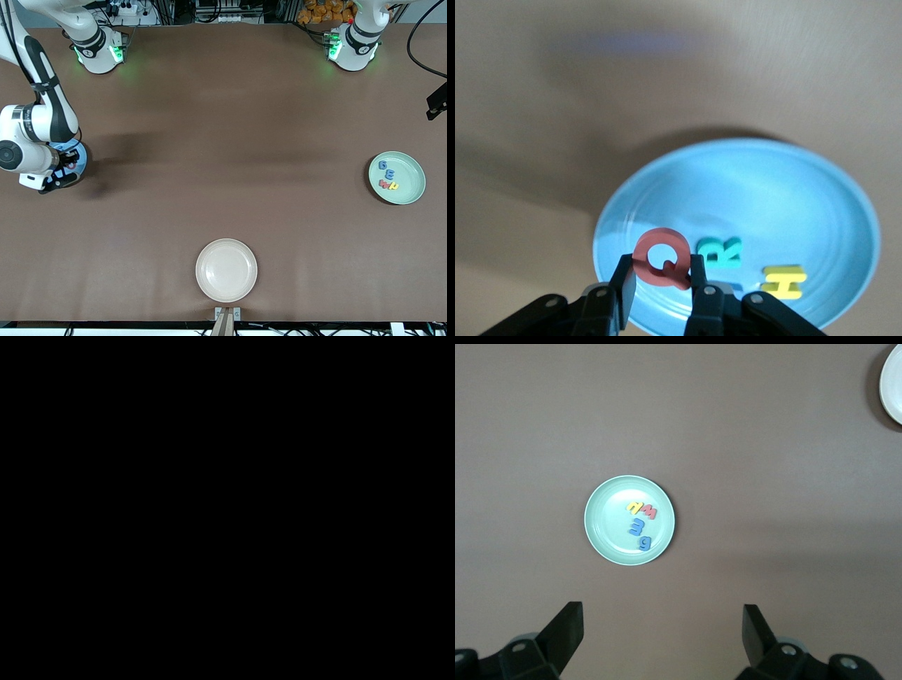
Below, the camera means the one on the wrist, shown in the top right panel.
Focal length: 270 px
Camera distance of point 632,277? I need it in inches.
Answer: 5.8
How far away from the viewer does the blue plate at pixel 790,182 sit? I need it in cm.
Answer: 18.1
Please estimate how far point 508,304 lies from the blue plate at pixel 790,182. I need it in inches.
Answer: 11.0
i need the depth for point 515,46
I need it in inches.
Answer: 6.1
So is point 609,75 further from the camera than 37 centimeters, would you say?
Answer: No
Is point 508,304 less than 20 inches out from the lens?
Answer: Yes
